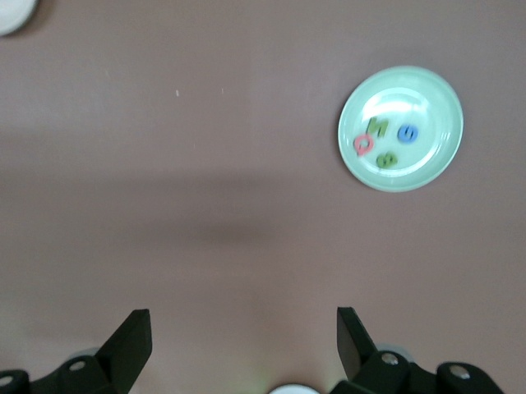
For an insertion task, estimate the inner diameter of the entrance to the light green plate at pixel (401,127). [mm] 189 mm
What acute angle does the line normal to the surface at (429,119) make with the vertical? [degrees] 3 degrees
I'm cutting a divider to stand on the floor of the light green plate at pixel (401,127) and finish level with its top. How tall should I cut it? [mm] 21 mm
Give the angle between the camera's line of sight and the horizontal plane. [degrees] 76 degrees
